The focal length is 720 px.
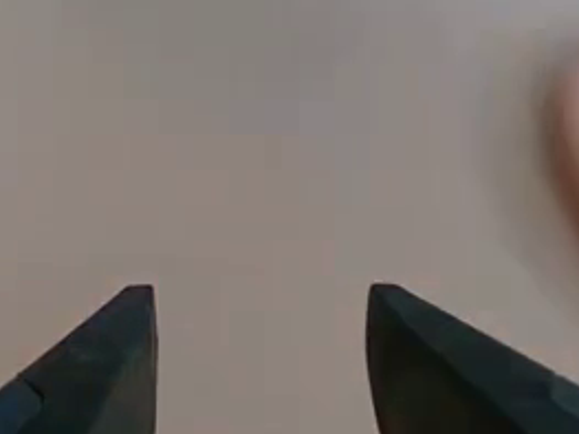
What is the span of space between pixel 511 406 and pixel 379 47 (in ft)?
0.92

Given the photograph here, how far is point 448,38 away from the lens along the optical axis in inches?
14.03

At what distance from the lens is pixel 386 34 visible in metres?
0.34

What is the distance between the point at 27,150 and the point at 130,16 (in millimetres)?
79

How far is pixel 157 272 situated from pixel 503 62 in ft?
0.70

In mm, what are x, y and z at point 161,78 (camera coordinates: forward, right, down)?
(280, -51, -55)

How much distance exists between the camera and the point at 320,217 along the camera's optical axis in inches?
10.92

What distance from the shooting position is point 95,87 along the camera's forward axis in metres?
0.27

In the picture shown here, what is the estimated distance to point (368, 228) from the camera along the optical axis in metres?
0.28

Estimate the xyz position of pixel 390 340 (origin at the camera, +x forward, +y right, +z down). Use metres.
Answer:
(0.098, 0.013, 0.016)

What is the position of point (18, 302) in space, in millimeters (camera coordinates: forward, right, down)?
(217, -85, 27)

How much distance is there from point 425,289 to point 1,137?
16.6 centimetres

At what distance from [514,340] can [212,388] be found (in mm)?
122

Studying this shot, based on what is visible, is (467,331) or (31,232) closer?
(467,331)

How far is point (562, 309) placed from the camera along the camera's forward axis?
30.2 centimetres

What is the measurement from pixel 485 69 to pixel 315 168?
4.63 inches

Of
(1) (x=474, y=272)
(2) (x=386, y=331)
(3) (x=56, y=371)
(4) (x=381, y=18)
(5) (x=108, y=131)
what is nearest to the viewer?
(3) (x=56, y=371)

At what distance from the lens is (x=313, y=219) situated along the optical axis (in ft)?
0.91

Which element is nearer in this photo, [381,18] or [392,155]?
[392,155]

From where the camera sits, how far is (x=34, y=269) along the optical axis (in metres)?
0.22

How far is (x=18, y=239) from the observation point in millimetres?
226

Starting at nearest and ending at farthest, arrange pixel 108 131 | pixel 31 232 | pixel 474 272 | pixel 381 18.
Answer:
pixel 31 232, pixel 108 131, pixel 474 272, pixel 381 18

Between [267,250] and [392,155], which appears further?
[392,155]
